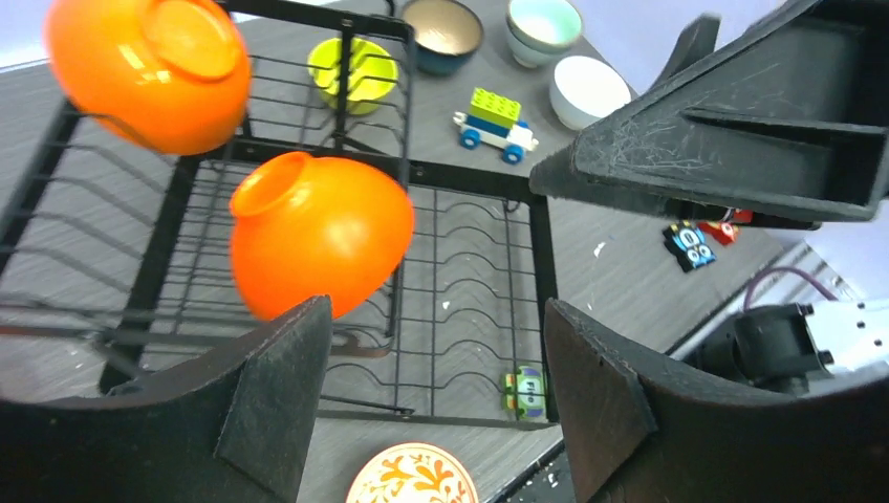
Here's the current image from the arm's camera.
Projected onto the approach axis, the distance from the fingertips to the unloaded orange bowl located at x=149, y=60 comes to 0.167 m.
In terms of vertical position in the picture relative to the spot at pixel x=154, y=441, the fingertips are further up.
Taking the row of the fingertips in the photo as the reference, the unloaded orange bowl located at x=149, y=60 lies above it.
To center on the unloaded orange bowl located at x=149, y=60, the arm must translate left.
